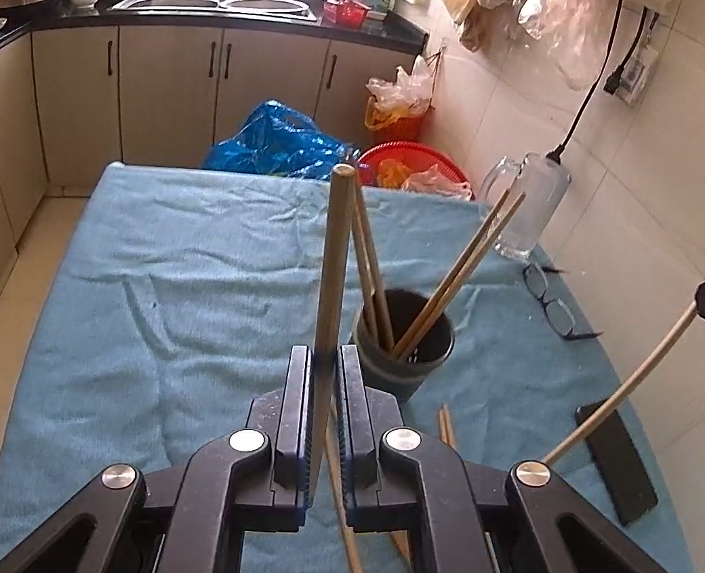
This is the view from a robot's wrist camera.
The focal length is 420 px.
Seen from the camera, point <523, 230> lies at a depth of 59.6 centimetres.
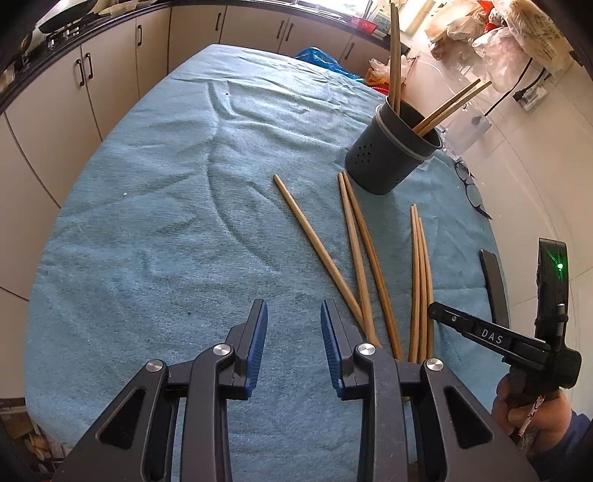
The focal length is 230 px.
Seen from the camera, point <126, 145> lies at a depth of 18.1 centimetres.
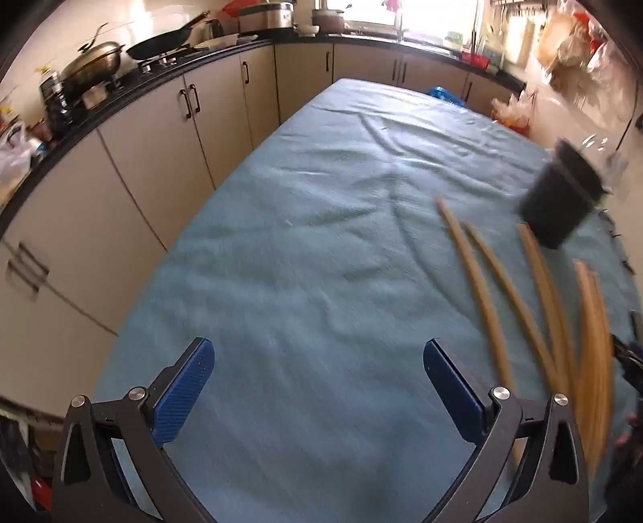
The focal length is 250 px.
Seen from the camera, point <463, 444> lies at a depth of 9.3 centimetres.
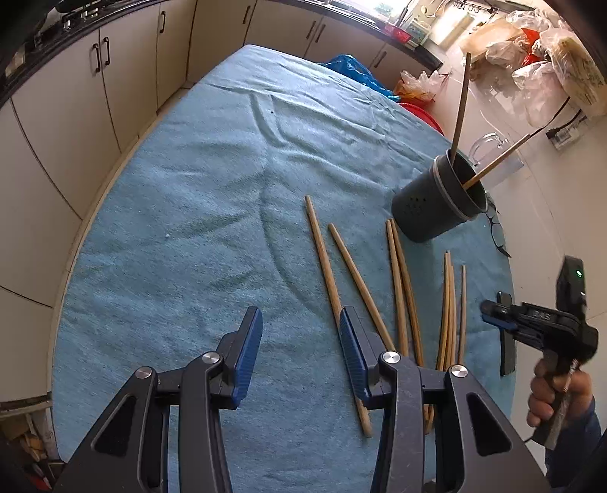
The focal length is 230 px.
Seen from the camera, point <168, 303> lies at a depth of 14.9 centimetres.
